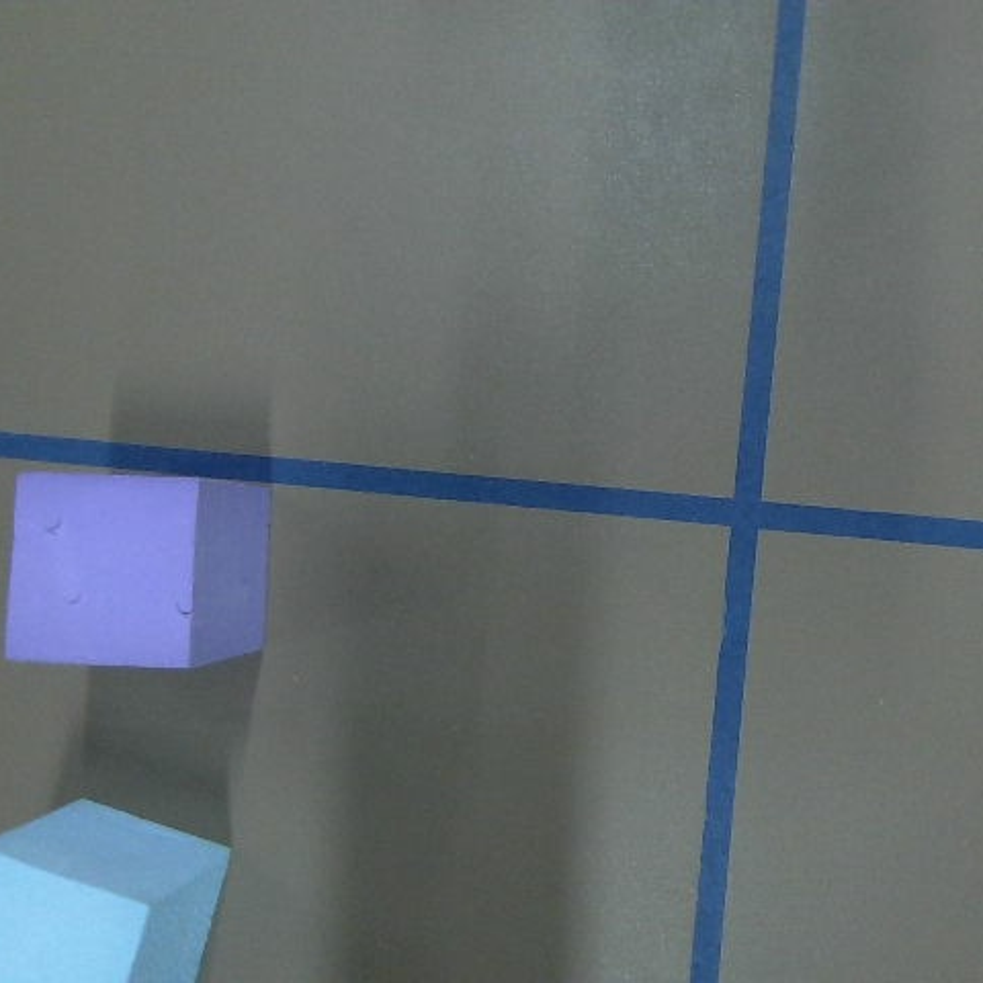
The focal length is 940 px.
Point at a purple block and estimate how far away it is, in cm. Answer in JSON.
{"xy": [136, 572], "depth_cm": 30.0}
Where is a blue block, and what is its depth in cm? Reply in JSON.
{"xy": [87, 895], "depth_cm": 29.5}
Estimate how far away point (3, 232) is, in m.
0.371
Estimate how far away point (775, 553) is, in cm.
34.7
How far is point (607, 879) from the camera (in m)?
0.344
